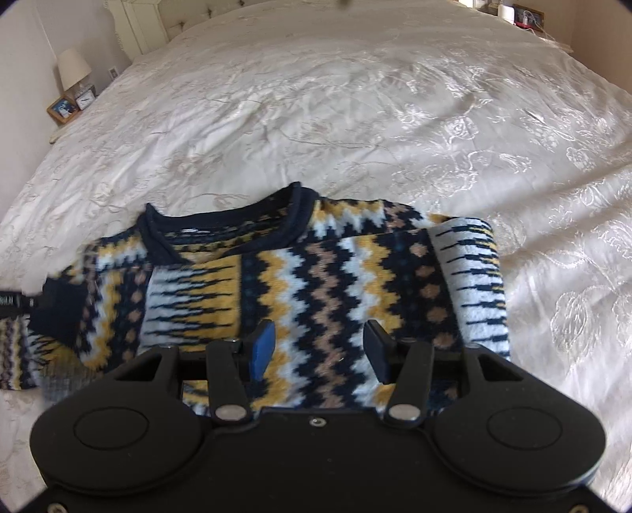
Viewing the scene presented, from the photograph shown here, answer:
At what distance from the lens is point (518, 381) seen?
0.206ft

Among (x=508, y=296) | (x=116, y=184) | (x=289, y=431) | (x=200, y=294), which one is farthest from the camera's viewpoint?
(x=116, y=184)

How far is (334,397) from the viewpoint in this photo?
16.2cm

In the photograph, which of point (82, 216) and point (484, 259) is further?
point (82, 216)

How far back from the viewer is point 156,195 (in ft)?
1.109

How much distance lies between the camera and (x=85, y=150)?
520 mm

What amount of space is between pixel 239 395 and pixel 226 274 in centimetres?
17.0

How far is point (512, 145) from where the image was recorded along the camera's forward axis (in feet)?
0.948

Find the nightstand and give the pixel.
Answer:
[60,132]

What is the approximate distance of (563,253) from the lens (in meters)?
0.187

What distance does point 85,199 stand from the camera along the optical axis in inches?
14.77

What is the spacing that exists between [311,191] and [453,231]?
0.421ft

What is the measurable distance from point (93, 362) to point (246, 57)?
787 millimetres

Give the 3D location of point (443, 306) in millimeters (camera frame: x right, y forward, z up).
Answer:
(81, 180, -33)

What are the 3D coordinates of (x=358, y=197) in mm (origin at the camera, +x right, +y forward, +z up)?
(36, 270, 56)

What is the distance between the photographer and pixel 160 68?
83.9cm

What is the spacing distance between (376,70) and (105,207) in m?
0.526
